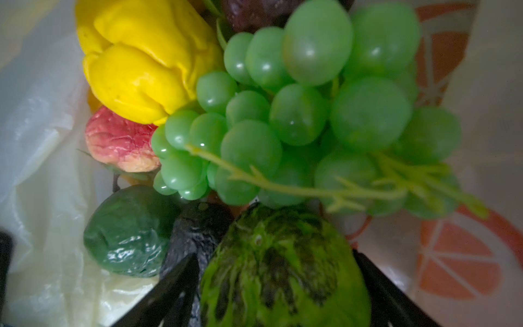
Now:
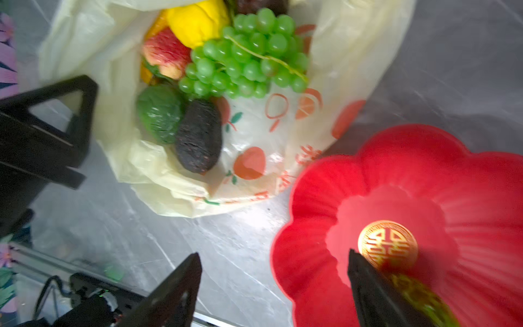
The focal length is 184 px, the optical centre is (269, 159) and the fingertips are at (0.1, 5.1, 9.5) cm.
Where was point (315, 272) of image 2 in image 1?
out of view
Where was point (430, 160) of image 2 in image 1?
out of view
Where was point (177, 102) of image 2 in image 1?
[152, 223]
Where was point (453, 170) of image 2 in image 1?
out of view
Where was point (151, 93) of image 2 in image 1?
[103, 222]
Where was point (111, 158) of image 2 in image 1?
out of view
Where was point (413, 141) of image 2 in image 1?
out of view
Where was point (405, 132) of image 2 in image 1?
out of view
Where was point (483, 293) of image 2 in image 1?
out of view
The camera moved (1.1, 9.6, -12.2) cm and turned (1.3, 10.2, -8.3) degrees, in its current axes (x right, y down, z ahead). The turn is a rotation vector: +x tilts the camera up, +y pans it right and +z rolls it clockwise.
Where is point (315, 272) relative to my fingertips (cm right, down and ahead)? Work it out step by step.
Same point in image 1: out of view, so can't triangulate
Estimated depth: about 22.1 cm
Right of the camera: about 5.5 cm
Down from the camera: about 12.7 cm
From the fingertips = (right, down, depth) - fingertips = (5.5, 12.7, 22.1) - (0.1, 5.1, 9.5) = (5.4, 7.6, 12.6) cm
Between the fingers? no
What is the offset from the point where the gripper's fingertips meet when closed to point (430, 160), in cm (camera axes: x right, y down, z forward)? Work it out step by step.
Same point in image 1: out of view, so can't triangulate
Estimated depth: about 17.2 cm
Right of the camera = (x - centre x) * depth / focal length = (430 - 269) * 17.2 / 184 = 15.0 cm
Down from the camera = (y - centre y) * depth / focal length = (160 - 159) * 17.2 / 184 = 0.1 cm
From the fingertips = (right, down, depth) - fingertips = (15.0, 0.1, 17.2) - (0.1, 5.1, 9.5) = (14.9, -5.0, 7.7) cm
Between the fingers? no
